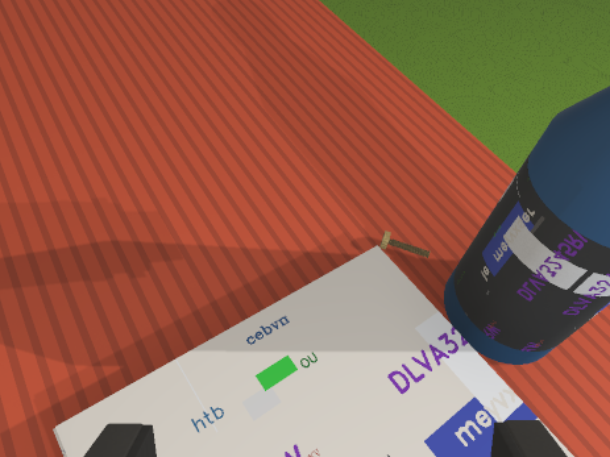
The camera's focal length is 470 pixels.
From this vantage point, how far off is the bolt at 402,245 in inches? 9.7 in
From this vantage point, how far off is the bottle at 606,195 in inches? 5.5 in
From this vantage point, how far off is point 99,274 in inches? 8.8 in
From this vantage point, how far off is point 69,378 in inches? 7.6 in
From this vantage point, how far off is point 295,49 in inches? 14.3 in
From this vantage point, how far off is point 221,310 in inches? 8.6 in
